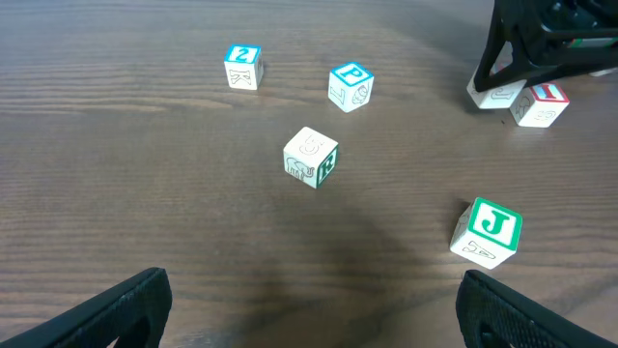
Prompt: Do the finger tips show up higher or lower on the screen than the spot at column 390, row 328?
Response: Higher

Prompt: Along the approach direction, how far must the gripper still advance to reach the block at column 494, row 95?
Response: Roughly 19.7 centimeters

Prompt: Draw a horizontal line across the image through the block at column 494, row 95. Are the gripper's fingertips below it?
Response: Yes

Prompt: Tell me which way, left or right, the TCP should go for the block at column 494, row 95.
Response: Right

